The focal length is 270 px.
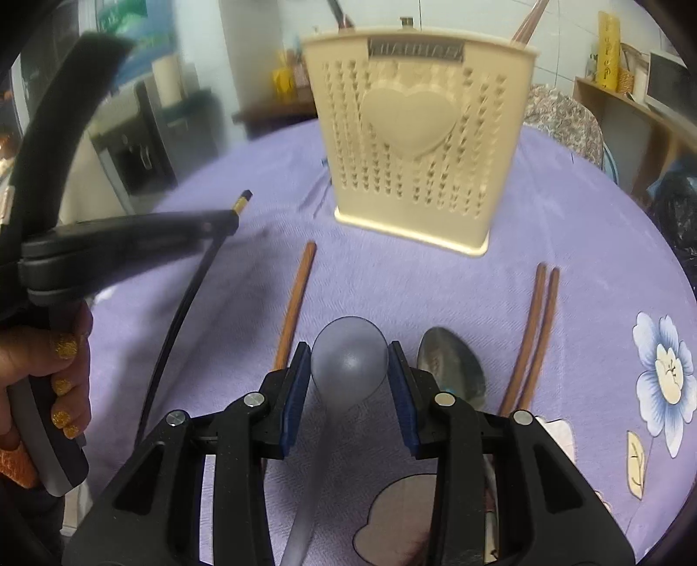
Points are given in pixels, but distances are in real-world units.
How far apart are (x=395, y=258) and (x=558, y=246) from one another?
0.158 metres

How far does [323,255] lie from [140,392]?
0.579 ft

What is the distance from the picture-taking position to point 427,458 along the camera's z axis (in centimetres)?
6.3

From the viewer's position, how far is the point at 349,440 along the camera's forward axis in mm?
118

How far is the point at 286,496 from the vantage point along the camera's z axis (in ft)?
0.326

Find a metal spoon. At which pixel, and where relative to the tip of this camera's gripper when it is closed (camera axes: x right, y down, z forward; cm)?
[450, 366], offset (5.0, 0.7, -0.6)

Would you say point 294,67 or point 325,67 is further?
point 294,67

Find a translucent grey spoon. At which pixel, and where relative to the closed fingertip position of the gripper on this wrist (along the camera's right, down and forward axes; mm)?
(348, 362), offset (-1, 0, -11)

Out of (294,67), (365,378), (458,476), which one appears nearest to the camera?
(458,476)

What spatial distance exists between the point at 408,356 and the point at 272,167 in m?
0.286

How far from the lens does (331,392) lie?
11.1cm

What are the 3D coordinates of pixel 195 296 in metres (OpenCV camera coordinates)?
(-0.121, 0.012, 0.187)

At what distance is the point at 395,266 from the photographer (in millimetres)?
189

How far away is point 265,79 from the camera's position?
78.9cm

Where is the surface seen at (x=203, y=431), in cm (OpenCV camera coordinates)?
(-4.4, 4.6, 6.3)

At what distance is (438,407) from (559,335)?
134mm

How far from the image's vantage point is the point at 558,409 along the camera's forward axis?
107mm

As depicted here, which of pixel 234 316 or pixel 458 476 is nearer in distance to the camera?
pixel 458 476

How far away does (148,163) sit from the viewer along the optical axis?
0.653 m
